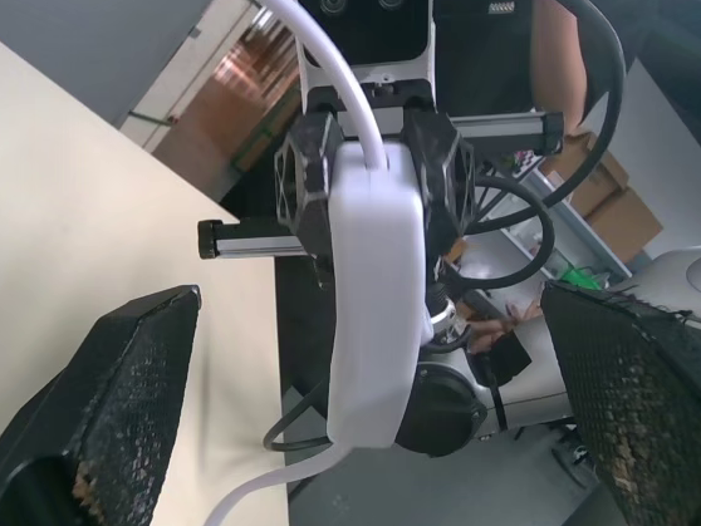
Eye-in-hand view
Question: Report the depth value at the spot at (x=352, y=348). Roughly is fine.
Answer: I'd say 88 mm.

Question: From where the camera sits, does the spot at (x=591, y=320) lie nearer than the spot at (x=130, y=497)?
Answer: no

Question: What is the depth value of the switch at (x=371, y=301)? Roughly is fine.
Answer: 84 mm from the camera.

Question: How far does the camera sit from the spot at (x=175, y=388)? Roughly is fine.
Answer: It's about 86 mm away.

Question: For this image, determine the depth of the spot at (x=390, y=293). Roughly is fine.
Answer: Maybe 83 mm.

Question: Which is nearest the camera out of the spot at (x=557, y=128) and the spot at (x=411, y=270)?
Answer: The spot at (x=411, y=270), it seems.

